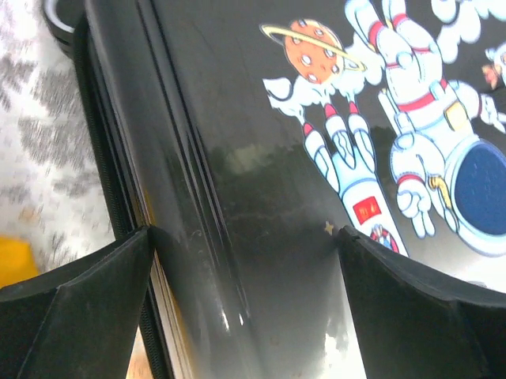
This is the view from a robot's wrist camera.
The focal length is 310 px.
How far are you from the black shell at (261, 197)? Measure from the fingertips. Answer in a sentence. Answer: The black shell at (261, 197) lies roughly 2.2 cm from the fingertips.
